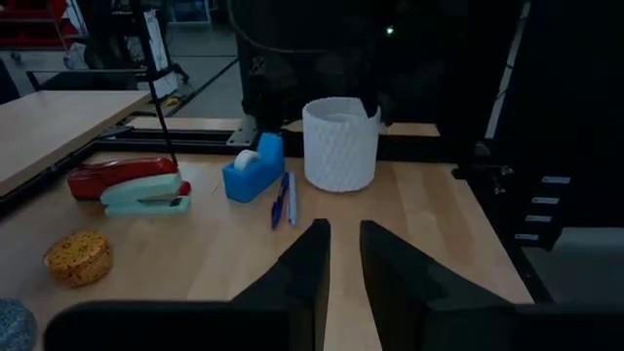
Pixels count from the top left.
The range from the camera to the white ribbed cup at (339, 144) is 0.458 m.
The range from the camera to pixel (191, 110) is 2.908 m.
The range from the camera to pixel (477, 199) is 0.498 m.
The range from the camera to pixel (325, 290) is 0.073 m.
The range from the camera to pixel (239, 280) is 0.369 m.
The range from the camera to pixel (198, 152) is 0.641 m.
